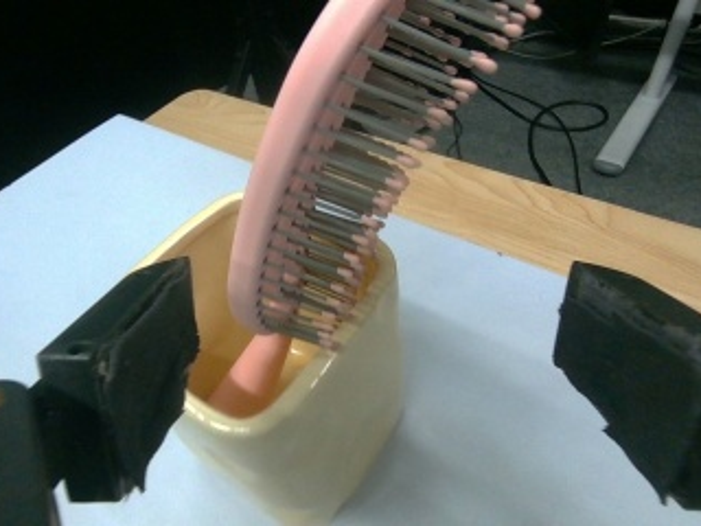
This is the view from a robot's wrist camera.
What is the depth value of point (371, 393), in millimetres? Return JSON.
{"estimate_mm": 171}
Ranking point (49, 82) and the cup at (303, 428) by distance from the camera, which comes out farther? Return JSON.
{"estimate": "point (49, 82)"}
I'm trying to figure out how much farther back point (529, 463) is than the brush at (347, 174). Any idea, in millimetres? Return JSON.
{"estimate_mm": 106}
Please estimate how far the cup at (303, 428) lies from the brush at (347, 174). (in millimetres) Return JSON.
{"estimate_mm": 73}
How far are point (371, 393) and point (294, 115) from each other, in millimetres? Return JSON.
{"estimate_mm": 110}
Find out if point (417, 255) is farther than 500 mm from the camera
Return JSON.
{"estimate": false}
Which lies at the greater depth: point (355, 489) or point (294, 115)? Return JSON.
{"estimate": "point (355, 489)"}
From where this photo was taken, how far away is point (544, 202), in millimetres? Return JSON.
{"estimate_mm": 350}
